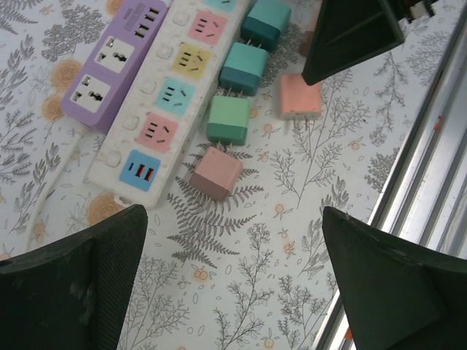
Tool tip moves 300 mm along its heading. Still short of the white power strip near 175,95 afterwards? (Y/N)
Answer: N
